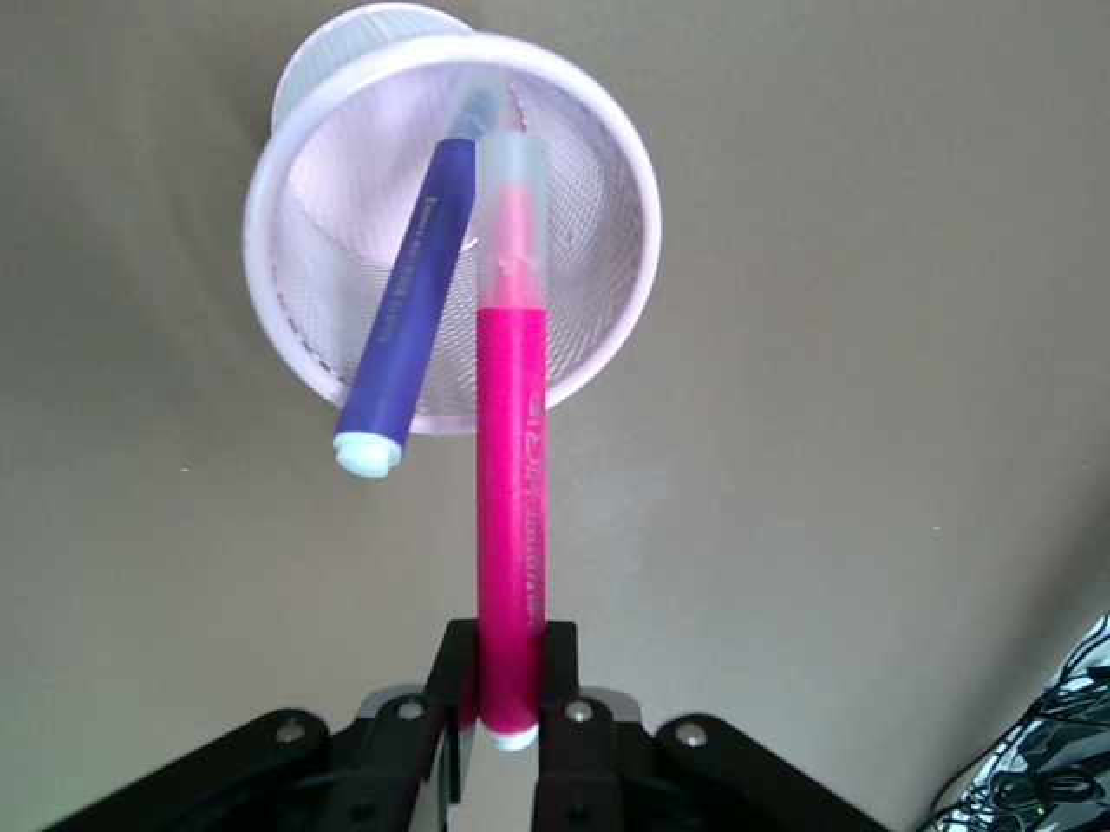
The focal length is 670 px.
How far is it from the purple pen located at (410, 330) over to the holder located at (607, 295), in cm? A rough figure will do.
5 cm
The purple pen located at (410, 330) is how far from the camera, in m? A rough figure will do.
0.15 m
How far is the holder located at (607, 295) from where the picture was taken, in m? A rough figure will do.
0.18 m
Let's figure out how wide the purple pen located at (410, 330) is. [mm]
14 mm
